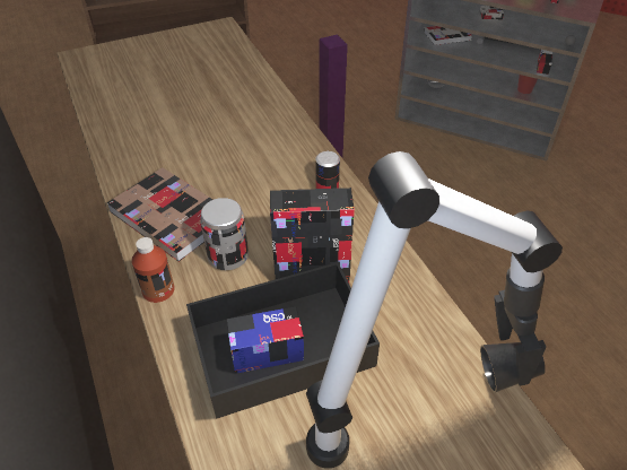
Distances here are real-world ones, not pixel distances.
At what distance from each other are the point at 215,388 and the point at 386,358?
1.038 ft

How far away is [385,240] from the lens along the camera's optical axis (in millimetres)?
627

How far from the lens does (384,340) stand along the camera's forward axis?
1.14 meters

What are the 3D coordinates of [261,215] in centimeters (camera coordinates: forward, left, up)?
(137.2, 11.9, 4.5)

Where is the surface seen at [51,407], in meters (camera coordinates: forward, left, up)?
(1.190, 0.517, -0.340)

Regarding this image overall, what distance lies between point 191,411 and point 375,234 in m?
0.58

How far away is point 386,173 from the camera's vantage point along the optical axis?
59.2 centimetres

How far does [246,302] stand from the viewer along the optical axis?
1153 mm

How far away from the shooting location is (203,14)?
268.0 centimetres

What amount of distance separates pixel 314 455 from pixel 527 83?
2.12 metres

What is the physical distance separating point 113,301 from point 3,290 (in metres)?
1.09

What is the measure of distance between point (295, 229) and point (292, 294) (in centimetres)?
15.1

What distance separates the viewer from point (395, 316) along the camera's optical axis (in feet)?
3.85

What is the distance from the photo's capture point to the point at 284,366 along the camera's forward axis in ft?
3.59

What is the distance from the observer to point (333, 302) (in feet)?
3.92

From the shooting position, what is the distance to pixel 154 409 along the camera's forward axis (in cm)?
188.9

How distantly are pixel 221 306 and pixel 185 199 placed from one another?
1.113 feet

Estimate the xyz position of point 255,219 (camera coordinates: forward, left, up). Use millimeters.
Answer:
(1362, 131, 34)
